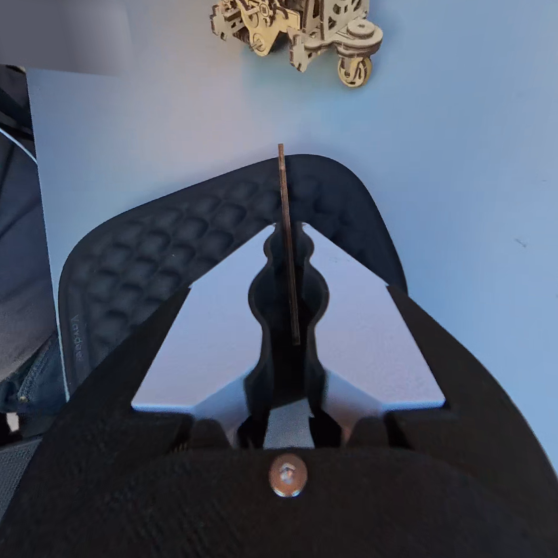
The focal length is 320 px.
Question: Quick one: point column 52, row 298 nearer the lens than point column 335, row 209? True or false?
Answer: false

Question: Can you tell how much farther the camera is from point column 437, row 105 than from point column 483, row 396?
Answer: 4.4 inches

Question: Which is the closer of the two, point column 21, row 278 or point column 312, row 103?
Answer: point column 312, row 103

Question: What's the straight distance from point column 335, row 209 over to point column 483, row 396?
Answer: 4.5 inches

